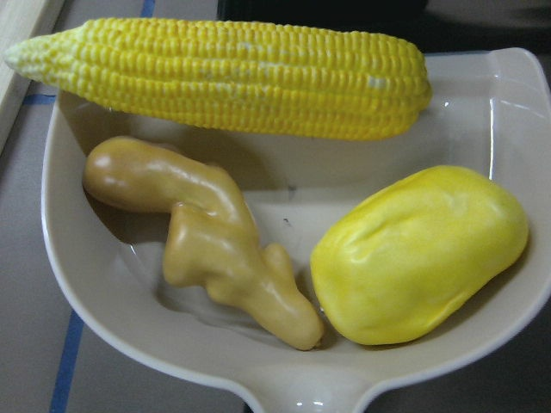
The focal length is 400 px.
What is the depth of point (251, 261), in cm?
17.5
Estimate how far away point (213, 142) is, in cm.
22.7
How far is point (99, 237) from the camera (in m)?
0.191
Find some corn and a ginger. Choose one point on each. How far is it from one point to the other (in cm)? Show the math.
Corn: pixel (241, 77), depth ~ 17.3 cm
Ginger: pixel (207, 249), depth ~ 17.2 cm
Offset across the image ~ 7.6 cm
Depth offset = 17.3 - 17.2 = 0.1 cm
Straight-line distance = sqrt(offset across the image**2 + depth offset**2) = sqrt(7.6**2 + 0.1**2) = 7.6 cm
